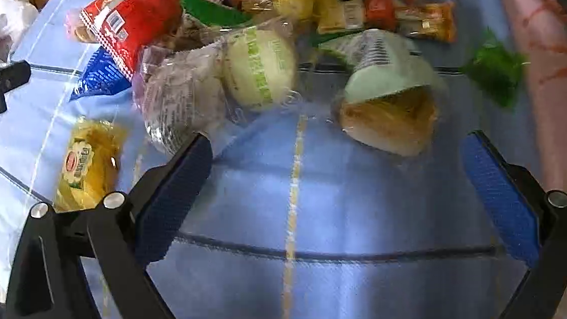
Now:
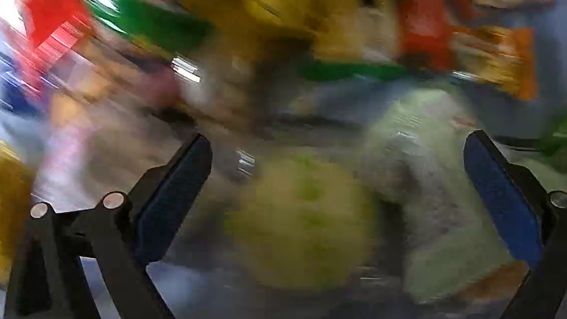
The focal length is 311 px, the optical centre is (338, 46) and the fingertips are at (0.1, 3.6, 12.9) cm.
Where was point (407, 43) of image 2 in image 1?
[370, 18]
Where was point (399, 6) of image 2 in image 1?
out of view
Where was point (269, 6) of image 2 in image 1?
[289, 5]
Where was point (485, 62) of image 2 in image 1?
[422, 24]
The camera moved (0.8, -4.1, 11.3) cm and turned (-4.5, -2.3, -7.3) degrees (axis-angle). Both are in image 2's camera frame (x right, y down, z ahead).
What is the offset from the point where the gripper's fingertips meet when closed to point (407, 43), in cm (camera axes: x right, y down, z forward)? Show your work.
In image 1: (370, 18)
Lens distortion: small
With the camera's turn undone = (370, 18) rotated by (4.5, 2.3, 7.3) degrees = (388, -2)
Shift in y = -2 - 43 = -45 px
Pixels from centre = -2 - 46 = -48 px
Depth = (focal length · move down - pixels from centre · move ahead) / shift = (311 · (-4.1) - (-48) · 11.3) / (-45) = (-1275.1 - (-542.4)) / (-45) = -732.7 / (-45) = 16.3 cm
Right of the camera = (x - centre x) · depth / focal length = (407 - 338) · 16.3 / 311 = 3.6 cm
Down from the camera = (y - centre y) · depth / focal length = (43 - 46) · 16.3 / 311 = -0.2 cm
Offset = (right, down, depth) - fingertips = (3.6, -0.2, 16.3) - (0.1, 3.6, 12.9) = (3.5, -3.8, 3.4) cm
Between the fingers? no
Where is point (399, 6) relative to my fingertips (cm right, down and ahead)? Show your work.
In image 1: out of view, so can't triangulate
Depth by eye ≈ 18.3 cm
Right of the camera = (x - centre x) · depth / focal length = (399 - 338) · 18.3 / 311 = 3.6 cm
Down from the camera = (y - centre y) · depth / focal length = (6 - 46) · 18.3 / 311 = -2.4 cm
Offset = (right, down, depth) - fingertips = (3.6, -2.4, 18.3) - (0.1, 3.6, 12.9) = (3.5, -6.0, 5.4) cm
Between the fingers? no
